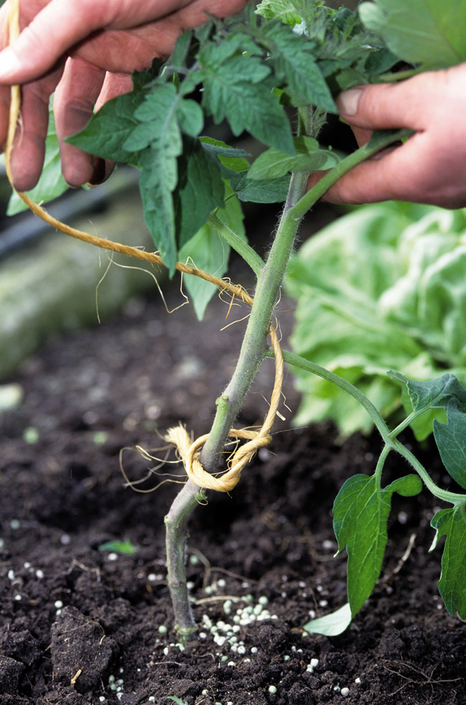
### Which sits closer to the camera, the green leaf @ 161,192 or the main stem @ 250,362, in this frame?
green leaf

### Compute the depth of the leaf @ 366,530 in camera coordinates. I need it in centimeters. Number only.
33.7

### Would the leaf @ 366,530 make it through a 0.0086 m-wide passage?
No.

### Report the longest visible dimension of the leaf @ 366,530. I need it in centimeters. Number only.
5.1

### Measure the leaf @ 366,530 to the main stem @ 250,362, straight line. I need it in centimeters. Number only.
7.4

